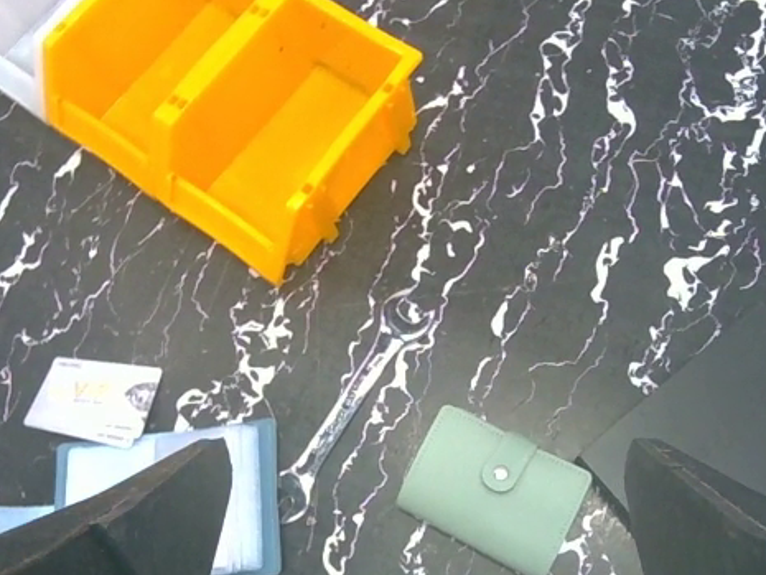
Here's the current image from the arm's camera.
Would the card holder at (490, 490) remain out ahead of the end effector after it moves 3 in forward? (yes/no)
Yes

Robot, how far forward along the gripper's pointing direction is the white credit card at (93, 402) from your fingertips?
~9.0 in

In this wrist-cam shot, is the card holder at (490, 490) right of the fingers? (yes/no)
Yes

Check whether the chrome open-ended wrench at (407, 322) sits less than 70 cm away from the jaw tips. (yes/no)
Yes

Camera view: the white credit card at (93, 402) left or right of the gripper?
Left

